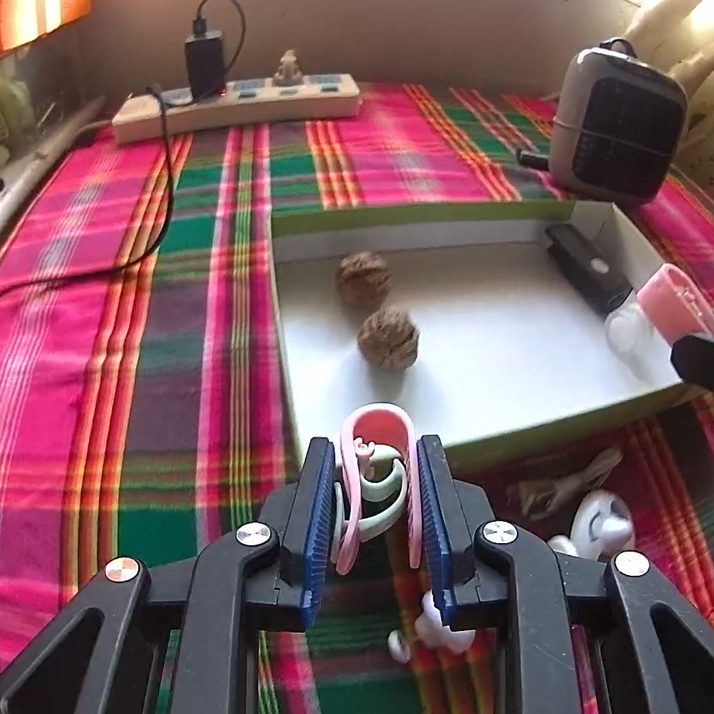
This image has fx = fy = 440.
Prompt: A tray lid slides in from the camera's right side. Which is hidden last: the walnut at pixel column 386, row 337 or the pink clip at pixel column 670, row 299?
Response: the walnut

Prompt: Which side should I shove the pink clip at pixel column 670, row 299 from, left or right, so it slides out of the frame across the more distant side edge?
Response: right

